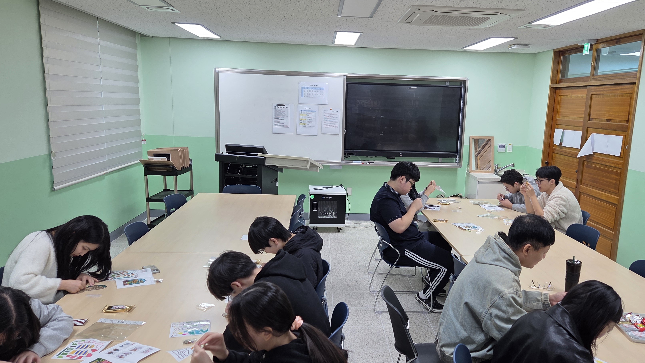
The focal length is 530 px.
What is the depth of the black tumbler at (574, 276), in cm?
315.9
